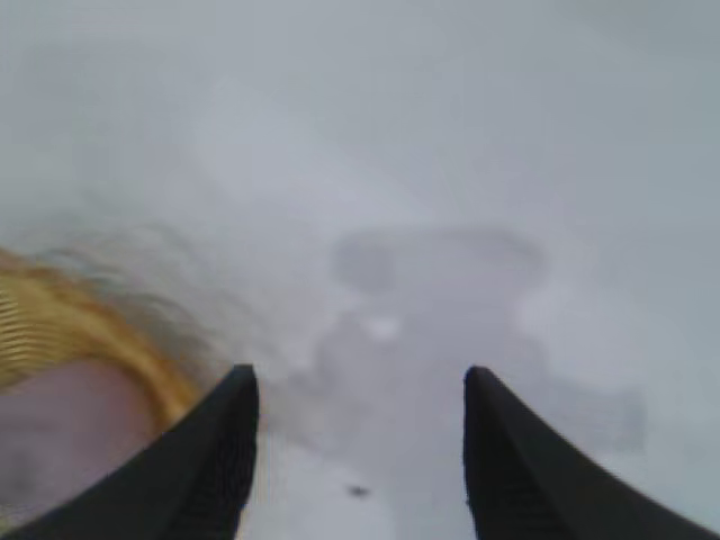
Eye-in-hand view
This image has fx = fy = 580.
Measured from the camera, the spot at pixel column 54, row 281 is 24.8 cm away.
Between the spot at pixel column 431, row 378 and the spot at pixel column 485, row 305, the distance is 3.6 cm.
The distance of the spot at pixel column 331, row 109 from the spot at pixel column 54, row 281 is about 13.9 cm.
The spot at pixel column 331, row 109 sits 24.8 cm from the camera.
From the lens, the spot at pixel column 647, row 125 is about 23.4 cm away.
